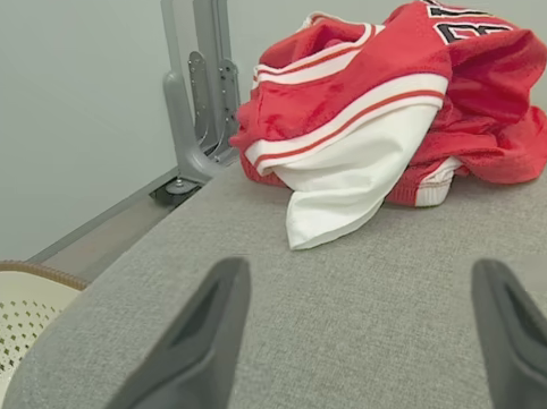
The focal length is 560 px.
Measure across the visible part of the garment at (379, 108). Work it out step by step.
Actual size ≈ 19.3 cm
Edges: (241, 151), (546, 58)
Size in the image = √((546 − 241)² + (151 − 58)²) = 319 px
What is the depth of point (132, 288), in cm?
28.3
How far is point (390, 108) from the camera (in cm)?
29.7
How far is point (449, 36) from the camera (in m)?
0.338
